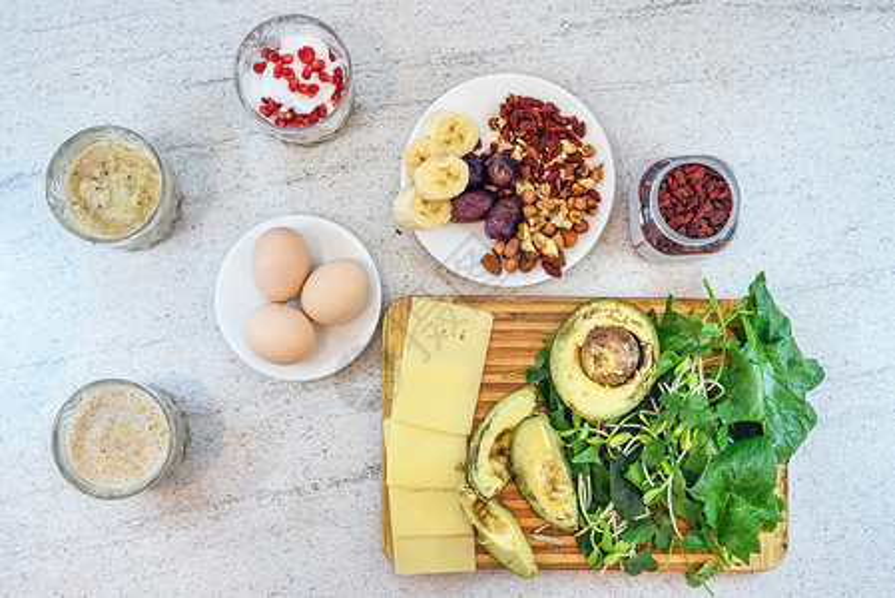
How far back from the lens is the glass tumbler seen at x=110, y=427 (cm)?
It's about 83.8 centimetres away.
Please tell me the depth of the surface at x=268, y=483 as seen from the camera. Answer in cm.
Somewhere near 87.3 centimetres.
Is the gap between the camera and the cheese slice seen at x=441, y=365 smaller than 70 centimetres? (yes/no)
No.
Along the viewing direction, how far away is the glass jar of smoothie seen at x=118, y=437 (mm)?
Somewhere near 838 millimetres.
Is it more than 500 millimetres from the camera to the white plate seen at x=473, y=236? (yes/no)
Yes.
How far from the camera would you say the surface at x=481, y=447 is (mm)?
816 millimetres, roughly.
